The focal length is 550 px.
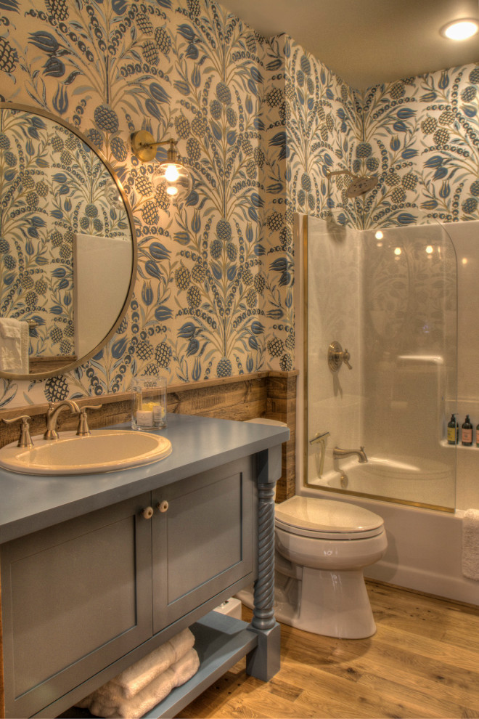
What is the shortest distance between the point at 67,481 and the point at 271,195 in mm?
1885

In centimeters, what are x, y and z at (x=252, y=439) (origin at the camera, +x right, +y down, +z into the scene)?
(4, 24, 170)

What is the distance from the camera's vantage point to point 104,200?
1.88 m

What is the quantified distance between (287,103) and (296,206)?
49 cm

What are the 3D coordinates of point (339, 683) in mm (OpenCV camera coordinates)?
(330, 1072, 1831)

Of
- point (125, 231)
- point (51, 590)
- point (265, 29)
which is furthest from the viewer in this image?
point (265, 29)

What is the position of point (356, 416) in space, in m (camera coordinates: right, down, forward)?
(0.58, 0.28, 2.75)

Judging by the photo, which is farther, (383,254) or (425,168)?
(425,168)

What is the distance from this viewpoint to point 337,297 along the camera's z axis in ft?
9.11

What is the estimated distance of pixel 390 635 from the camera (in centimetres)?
212

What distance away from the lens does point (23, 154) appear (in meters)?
1.62

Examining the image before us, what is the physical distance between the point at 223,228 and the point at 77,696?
185 centimetres

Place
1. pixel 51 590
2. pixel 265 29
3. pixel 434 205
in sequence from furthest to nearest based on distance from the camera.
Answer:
pixel 434 205 → pixel 265 29 → pixel 51 590

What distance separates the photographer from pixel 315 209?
2.94 m

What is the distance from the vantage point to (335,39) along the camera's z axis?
2770 millimetres

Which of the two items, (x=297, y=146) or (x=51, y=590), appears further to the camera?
(x=297, y=146)

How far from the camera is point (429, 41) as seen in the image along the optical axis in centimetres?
280

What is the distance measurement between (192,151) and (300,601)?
1.88m

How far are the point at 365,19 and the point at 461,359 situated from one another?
178 cm

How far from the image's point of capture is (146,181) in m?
2.07

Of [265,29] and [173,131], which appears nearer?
[173,131]

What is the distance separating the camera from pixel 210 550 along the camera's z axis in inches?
63.4

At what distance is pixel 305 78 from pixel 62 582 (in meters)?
2.65
